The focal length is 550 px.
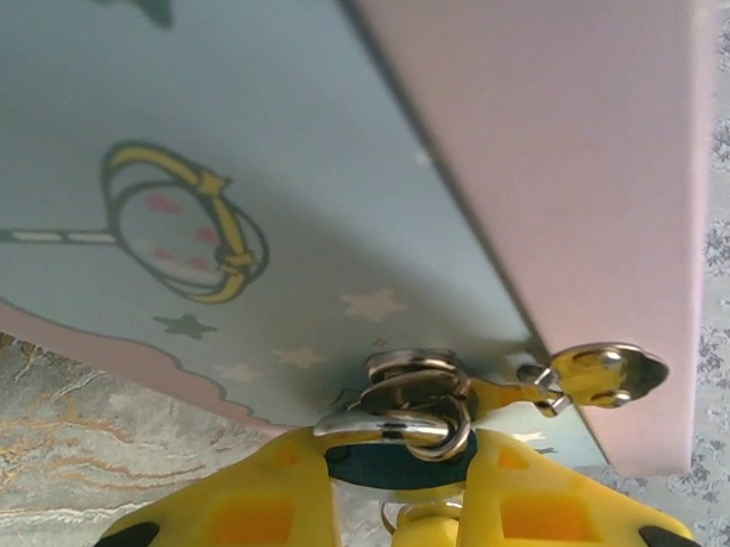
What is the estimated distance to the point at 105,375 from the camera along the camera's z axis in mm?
126

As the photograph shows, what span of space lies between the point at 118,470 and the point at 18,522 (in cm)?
2.1

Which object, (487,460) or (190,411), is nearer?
(487,460)

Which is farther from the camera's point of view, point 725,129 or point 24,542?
point 725,129

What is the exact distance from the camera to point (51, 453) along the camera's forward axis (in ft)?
0.39

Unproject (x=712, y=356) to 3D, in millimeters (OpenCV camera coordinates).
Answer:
(368, 88, 563)

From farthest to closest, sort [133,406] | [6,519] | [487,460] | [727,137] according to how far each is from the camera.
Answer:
[727,137] > [133,406] > [6,519] > [487,460]

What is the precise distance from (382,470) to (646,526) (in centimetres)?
4.3

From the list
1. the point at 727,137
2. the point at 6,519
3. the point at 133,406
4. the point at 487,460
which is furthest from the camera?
the point at 727,137

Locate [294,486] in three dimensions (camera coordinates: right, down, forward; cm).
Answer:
(-0.9, 2.8, 7.4)

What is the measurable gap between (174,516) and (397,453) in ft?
0.13

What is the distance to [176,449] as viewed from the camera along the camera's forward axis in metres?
0.14

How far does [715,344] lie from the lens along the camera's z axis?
0.56 m

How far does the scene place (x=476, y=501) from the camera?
0.07 metres

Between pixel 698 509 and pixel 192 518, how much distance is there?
641mm

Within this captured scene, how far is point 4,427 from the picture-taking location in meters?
0.11

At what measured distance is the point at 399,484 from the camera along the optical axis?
3.67 inches

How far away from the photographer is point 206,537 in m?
0.07

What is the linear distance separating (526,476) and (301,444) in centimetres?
3.4

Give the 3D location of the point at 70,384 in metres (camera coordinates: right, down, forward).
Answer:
(-0.063, 0.024, 0.119)

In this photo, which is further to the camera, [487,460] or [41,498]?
[41,498]

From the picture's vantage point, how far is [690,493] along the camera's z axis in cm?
55.7
